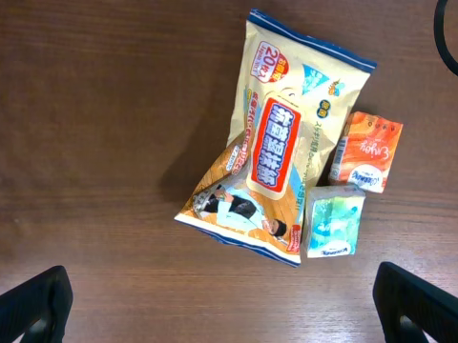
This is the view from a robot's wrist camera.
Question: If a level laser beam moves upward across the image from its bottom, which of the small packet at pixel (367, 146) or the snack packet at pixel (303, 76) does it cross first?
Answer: the small packet

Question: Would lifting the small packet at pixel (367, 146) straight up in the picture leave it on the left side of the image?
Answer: no

